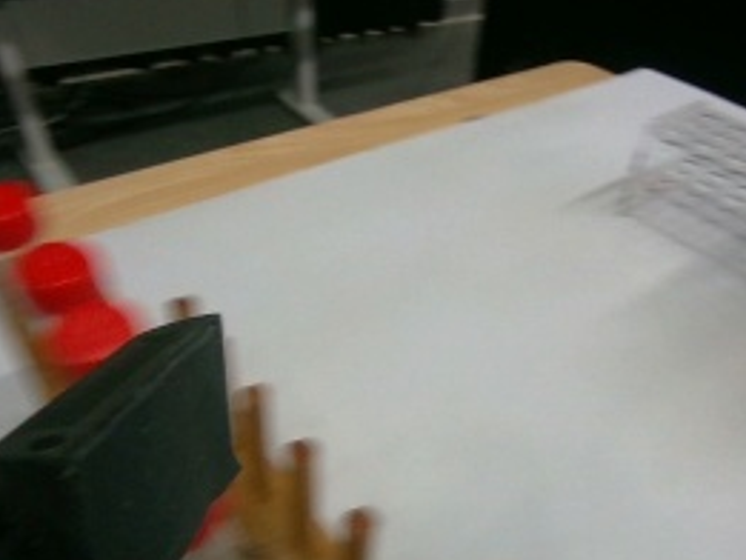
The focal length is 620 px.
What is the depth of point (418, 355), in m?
0.34
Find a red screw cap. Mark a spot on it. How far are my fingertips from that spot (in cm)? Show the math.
Where the fingertips would meet: pixel (496, 364), depth: about 11.4 cm
Red screw cap: pixel (92, 330), depth: about 14.8 cm
Ahead = object depth - fingertip depth = 14.8 - 11.4 = 3.4 cm
Right of the fingertips: about -9.4 cm
Down from the fingertips: about -0.6 cm
Total distance = sqrt(ahead^2 + right^2 + down^2) = sqrt(3.4^2 + (-9.4)^2 + (-0.6)^2) = 10.0 cm
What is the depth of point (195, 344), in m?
0.08
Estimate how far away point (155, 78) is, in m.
2.00
